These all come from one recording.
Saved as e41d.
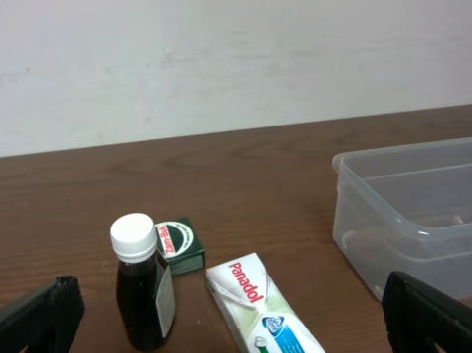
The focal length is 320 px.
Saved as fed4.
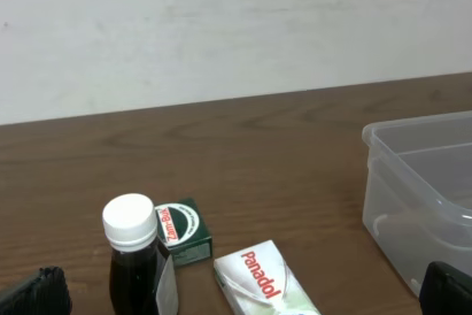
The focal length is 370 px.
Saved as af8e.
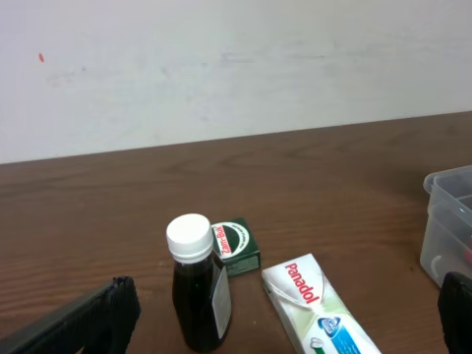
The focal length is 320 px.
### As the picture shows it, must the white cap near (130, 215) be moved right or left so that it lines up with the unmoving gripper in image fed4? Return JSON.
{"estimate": "right"}

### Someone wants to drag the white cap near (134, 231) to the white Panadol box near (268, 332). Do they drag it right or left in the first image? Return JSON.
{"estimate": "right"}

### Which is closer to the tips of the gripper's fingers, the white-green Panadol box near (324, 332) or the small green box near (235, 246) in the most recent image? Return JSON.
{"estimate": "white-green Panadol box"}

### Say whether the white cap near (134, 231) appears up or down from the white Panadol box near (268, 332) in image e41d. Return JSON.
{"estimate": "up"}

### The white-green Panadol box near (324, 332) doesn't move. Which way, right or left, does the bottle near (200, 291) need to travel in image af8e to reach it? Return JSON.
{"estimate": "right"}

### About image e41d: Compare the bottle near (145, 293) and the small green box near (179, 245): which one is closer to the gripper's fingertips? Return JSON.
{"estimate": "bottle"}

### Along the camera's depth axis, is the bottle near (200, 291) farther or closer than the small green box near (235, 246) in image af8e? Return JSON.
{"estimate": "closer"}

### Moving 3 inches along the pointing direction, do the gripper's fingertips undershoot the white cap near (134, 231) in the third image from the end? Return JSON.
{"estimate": true}

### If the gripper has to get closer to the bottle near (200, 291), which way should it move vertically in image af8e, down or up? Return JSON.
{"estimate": "down"}

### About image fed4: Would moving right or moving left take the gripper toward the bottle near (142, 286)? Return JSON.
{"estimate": "left"}

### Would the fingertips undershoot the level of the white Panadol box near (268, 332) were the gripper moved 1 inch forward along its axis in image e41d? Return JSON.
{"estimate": true}

